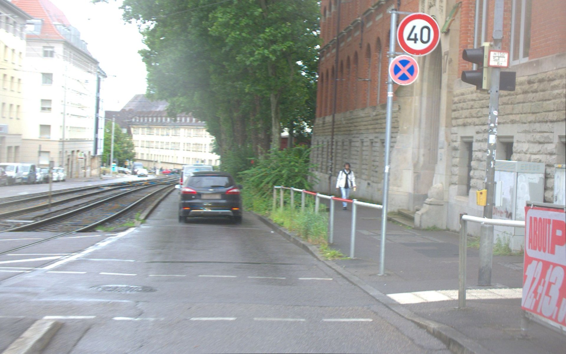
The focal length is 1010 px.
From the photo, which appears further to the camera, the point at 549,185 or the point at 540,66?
the point at 540,66

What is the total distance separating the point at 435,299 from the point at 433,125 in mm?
16635

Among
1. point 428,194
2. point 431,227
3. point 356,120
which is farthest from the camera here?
point 356,120

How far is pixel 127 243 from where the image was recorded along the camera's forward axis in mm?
19660

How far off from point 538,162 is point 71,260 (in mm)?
8359

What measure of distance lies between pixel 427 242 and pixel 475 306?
31.3 ft

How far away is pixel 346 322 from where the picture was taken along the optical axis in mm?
9974

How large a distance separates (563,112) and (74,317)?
10014mm

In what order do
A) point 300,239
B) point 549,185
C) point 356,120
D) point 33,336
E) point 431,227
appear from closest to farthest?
point 33,336 → point 549,185 → point 300,239 → point 431,227 → point 356,120

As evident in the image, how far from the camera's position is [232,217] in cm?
2854

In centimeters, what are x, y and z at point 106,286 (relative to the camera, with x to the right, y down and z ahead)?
(-215, 139, 1244)

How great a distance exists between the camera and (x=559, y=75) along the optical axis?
56.1ft

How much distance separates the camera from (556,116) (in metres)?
17.2

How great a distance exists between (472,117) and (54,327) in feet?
52.6

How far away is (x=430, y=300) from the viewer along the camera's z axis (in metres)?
11.4

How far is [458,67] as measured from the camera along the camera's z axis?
2413 cm

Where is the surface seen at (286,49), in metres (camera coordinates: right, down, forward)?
(0.21, -4.46, 36.59)

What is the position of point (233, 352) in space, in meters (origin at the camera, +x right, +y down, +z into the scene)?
(-0.39, 1.43, 8.10)

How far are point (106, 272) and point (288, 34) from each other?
23.8m

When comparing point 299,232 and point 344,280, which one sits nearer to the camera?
point 344,280

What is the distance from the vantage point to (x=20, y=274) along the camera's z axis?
527 inches

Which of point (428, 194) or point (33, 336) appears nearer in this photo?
point (33, 336)

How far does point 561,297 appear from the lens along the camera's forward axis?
7.48 meters
